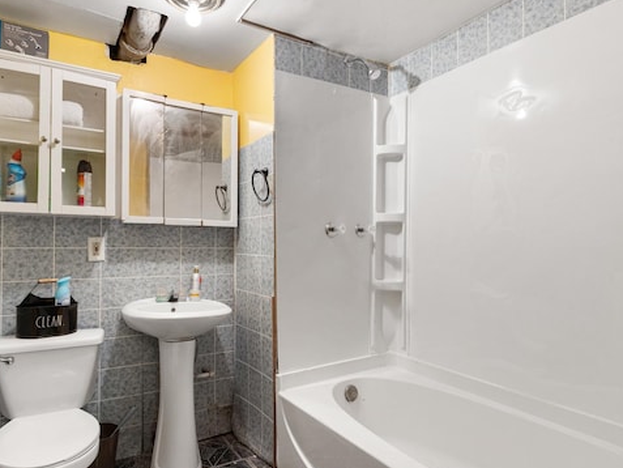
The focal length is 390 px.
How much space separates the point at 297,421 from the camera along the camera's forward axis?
1814mm

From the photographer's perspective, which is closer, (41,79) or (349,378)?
(41,79)

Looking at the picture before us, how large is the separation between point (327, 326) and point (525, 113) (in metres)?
1.36

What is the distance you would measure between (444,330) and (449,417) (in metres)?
0.41

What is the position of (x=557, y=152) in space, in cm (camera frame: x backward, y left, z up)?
(-164, -96, 32)

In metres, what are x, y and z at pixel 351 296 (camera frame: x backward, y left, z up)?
(-2.24, -0.22, -0.35)

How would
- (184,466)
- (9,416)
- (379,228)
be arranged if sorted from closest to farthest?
(9,416)
(184,466)
(379,228)

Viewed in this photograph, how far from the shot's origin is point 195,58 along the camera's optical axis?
2247 millimetres

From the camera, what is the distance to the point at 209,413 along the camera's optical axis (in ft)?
7.54

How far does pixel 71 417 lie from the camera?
5.24ft

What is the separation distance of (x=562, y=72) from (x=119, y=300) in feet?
7.47

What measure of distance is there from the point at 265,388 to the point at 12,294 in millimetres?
1330

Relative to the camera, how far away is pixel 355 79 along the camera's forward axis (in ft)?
7.52

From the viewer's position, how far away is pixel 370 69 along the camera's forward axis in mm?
2338

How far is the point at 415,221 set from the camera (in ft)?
7.28

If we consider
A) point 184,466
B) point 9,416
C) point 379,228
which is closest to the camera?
point 9,416

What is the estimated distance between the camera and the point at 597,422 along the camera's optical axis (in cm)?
149

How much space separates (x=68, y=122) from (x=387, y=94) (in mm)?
1745

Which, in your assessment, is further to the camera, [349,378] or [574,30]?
[349,378]

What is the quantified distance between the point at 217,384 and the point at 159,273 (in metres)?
0.77

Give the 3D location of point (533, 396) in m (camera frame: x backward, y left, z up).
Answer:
(-1.68, -0.91, -0.67)

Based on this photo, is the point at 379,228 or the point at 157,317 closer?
the point at 157,317

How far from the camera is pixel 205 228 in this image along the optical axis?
2335mm
